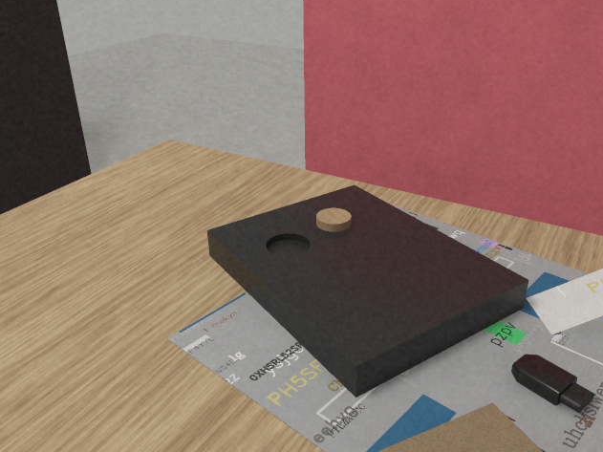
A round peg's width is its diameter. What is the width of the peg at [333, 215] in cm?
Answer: 2.8
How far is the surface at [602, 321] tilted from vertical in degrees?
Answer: 1
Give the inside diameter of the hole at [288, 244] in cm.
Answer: 3.4
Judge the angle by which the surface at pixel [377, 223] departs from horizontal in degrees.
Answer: 0
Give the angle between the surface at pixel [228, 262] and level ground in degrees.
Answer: 90
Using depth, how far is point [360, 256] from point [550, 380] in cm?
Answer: 15.1
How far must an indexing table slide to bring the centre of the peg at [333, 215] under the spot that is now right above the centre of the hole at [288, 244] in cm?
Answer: 4.8
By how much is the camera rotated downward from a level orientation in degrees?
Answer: 29
